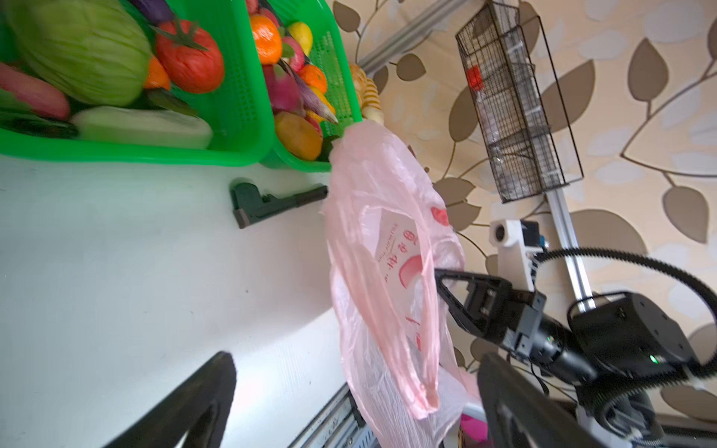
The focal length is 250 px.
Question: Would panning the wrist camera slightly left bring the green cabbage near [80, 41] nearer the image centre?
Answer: yes

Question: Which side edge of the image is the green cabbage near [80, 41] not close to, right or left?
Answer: right

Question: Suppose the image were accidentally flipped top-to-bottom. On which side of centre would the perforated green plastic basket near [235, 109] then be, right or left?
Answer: left

